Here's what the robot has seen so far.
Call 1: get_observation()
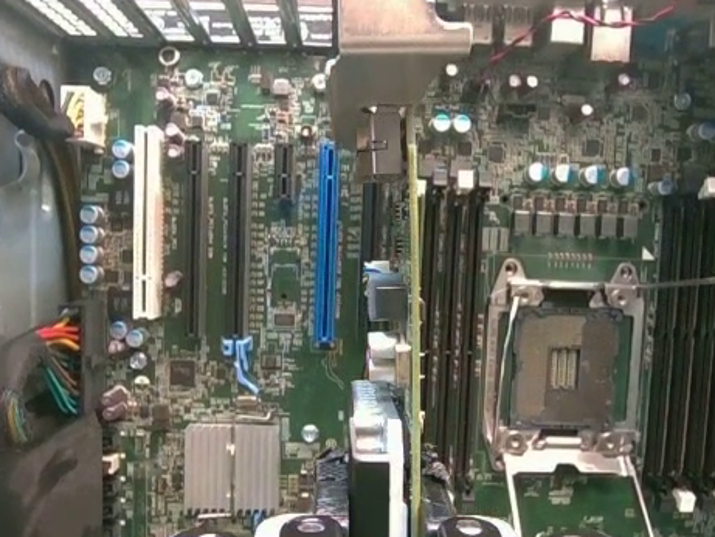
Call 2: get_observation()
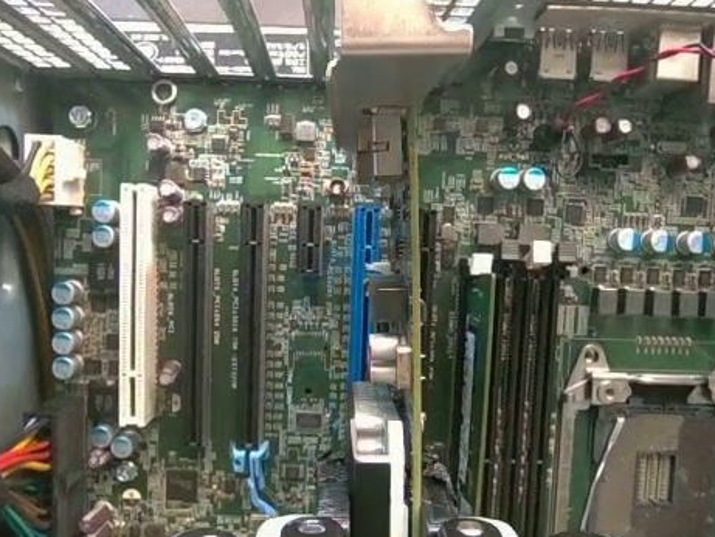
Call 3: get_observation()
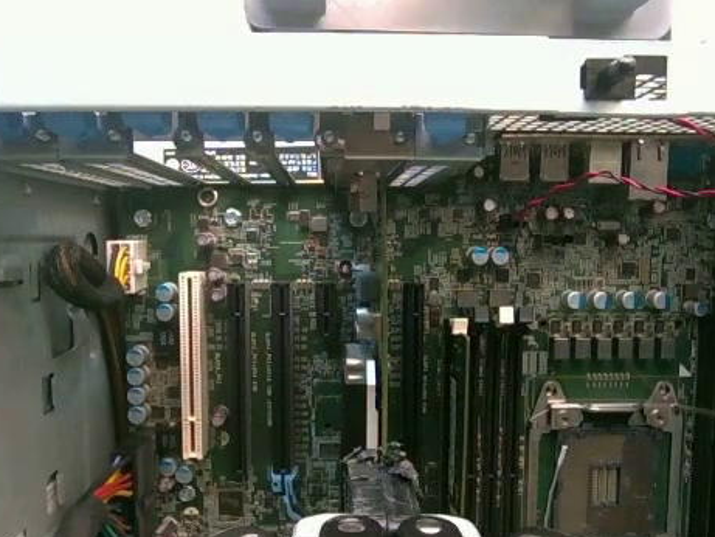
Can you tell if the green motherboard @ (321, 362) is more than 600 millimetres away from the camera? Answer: no
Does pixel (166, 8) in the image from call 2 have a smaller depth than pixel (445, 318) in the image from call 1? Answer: yes
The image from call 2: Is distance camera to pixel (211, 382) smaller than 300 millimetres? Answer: yes
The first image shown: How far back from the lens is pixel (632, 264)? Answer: 294 millimetres
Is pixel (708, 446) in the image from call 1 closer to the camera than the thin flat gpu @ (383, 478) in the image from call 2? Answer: no
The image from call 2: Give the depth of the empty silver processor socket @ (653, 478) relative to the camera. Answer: 236 millimetres
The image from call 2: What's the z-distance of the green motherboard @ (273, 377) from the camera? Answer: 229 millimetres
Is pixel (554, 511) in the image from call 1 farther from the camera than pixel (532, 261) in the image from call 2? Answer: yes
